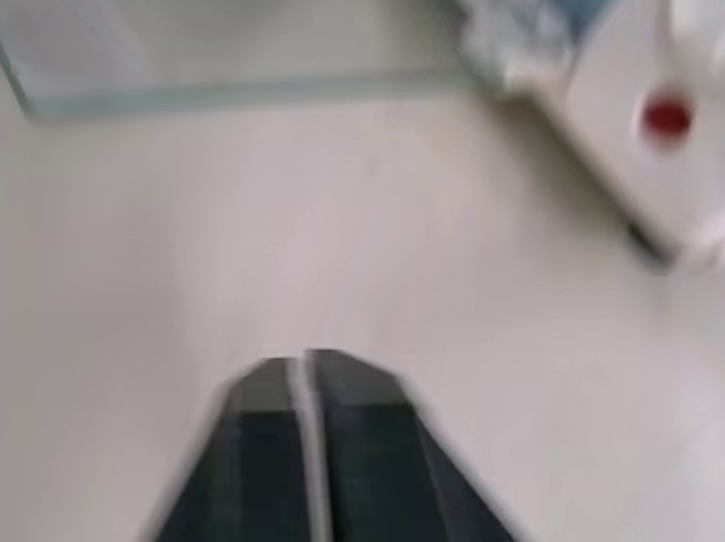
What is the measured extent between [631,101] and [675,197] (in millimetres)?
29

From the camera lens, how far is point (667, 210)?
23.6 cm

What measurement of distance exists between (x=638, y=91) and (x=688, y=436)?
95mm

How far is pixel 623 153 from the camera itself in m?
0.24

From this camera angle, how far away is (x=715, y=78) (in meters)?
0.22

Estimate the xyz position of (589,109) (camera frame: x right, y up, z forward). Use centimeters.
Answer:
(6.4, 4.5, 24.5)

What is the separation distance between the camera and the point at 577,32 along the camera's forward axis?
24.4 cm

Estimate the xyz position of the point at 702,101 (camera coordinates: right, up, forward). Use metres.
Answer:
(0.087, 0.043, 0.225)

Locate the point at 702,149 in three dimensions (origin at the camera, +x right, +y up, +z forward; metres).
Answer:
(0.088, 0.031, 0.227)

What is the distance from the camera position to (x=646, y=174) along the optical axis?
0.24 metres

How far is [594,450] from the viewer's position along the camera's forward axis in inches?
8.51

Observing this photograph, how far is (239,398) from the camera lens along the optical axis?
80 millimetres

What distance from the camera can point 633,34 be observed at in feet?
0.77

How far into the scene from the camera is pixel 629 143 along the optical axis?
0.24m
